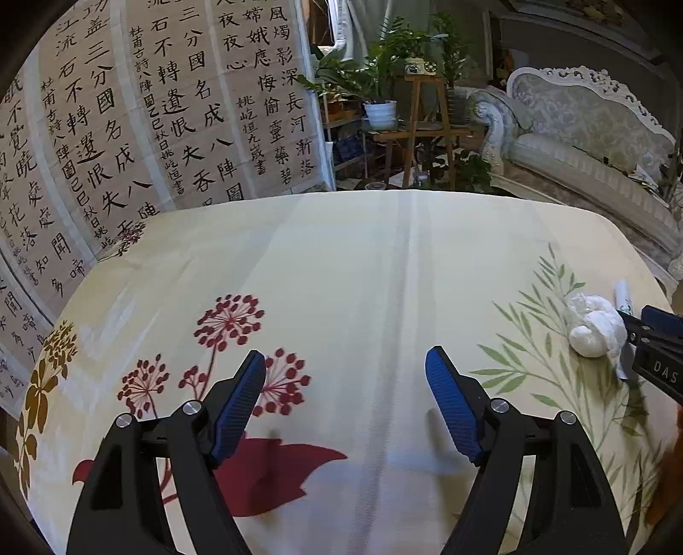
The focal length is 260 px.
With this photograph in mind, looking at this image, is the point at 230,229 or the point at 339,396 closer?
the point at 339,396

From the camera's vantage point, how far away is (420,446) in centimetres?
10.7

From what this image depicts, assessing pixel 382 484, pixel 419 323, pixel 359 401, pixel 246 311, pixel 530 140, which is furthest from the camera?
pixel 530 140

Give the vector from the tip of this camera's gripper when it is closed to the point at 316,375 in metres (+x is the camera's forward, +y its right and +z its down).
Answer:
(0.012, -0.016, 0.016)

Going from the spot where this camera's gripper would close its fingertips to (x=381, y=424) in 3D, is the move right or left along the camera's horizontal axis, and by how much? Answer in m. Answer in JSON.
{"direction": "right", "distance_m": 0.018}

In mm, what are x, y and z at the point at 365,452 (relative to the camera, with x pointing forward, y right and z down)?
(109, 10, 81)

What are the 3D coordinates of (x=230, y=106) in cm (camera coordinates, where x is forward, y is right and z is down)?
(64.0, -37.2, -58.8)

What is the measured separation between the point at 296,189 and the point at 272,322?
3.070 ft

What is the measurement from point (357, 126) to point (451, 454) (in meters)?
1.514

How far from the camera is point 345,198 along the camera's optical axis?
0.286m

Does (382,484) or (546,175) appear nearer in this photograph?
(382,484)

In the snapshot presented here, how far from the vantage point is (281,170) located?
2.972 ft

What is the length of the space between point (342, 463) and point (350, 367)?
0.181 ft

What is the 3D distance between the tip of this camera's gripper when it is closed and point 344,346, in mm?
25

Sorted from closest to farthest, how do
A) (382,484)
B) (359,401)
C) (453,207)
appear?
1. (382,484)
2. (359,401)
3. (453,207)

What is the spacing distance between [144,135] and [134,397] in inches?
30.57

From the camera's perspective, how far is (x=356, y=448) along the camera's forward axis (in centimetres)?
11.1

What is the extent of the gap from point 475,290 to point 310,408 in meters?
0.136

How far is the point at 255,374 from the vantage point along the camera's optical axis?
0.102 meters

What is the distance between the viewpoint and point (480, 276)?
181 mm

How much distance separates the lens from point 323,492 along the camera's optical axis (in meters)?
0.096

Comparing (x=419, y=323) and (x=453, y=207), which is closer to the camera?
(x=419, y=323)

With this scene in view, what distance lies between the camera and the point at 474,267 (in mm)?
188

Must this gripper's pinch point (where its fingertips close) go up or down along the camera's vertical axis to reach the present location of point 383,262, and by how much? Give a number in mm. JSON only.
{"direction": "up", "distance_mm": 54}

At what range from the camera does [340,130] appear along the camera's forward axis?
1.214 m

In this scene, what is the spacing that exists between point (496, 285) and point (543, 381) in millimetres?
81

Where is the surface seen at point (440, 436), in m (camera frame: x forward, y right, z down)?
(0.109, 0.047, 0.074)
